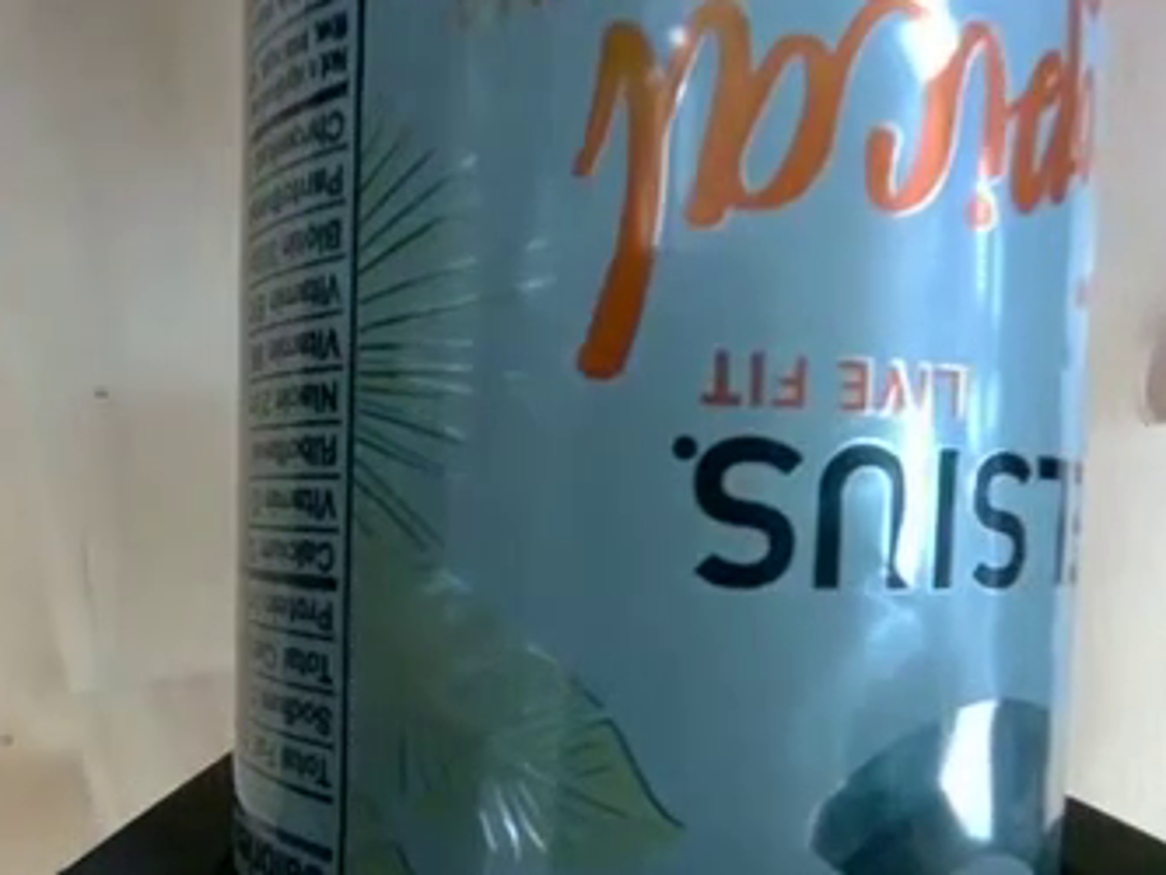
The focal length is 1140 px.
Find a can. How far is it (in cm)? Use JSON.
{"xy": [663, 222], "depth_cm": 6.0}
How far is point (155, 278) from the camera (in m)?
0.189
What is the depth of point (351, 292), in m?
0.066
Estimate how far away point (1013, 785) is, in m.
0.068
